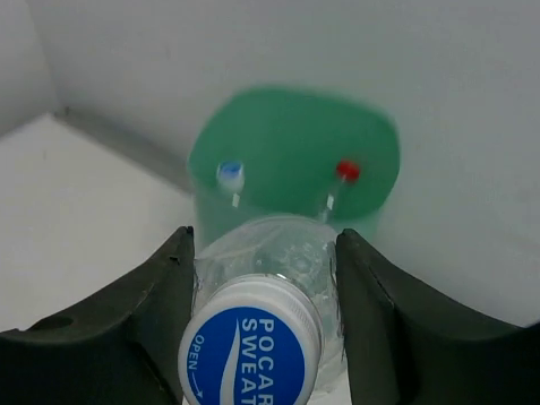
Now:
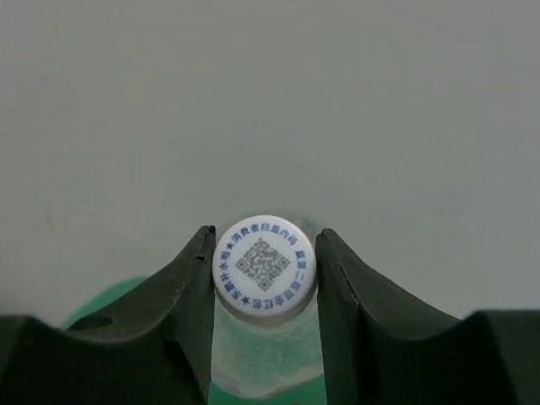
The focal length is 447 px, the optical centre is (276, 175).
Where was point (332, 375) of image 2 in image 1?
on the gripper
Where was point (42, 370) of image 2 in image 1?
on the gripper
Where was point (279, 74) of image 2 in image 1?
out of view
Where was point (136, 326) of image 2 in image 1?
on the gripper
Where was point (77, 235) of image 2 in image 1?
[192, 57]
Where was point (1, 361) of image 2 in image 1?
on the gripper
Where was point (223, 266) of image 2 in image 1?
moved
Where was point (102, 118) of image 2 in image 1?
out of view
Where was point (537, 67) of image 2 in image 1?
out of view
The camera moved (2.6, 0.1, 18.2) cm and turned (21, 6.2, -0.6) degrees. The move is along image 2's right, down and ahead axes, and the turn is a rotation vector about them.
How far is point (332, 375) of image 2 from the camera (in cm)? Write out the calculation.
In image 1: it moves with the camera, so can't triangulate
Estimated depth ≈ 11.1 cm
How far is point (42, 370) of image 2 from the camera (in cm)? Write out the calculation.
In image 1: it moves with the camera, so can't triangulate
Estimated depth ≈ 4.0 cm
